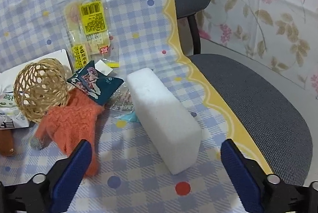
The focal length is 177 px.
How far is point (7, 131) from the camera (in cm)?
21.6
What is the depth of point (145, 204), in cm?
14.9
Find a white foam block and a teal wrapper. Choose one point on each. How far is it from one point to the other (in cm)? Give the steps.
White foam block: pixel (163, 117), depth ~ 14.6 cm
Teal wrapper: pixel (96, 85), depth ~ 24.4 cm
Difference across the image ~ 9.6 cm
Depth difference = 24.4 - 14.6 = 9.8 cm
Straight-line distance = sqrt(difference across the image**2 + depth difference**2) = sqrt(9.6**2 + 9.8**2) = 13.7 cm
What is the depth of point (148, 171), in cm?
18.0
